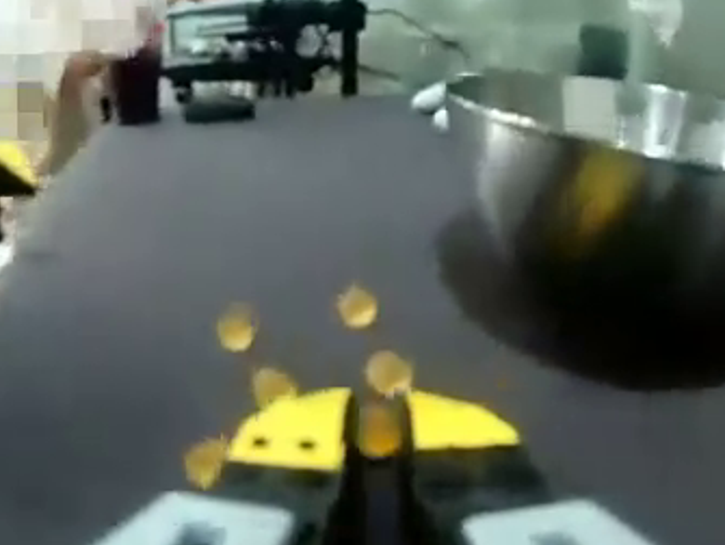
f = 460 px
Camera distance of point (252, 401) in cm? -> ~15.3 cm.
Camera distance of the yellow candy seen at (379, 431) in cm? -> ~14.2 cm.
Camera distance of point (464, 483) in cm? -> ~7.8 cm.
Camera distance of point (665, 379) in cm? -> ~14.9 cm.
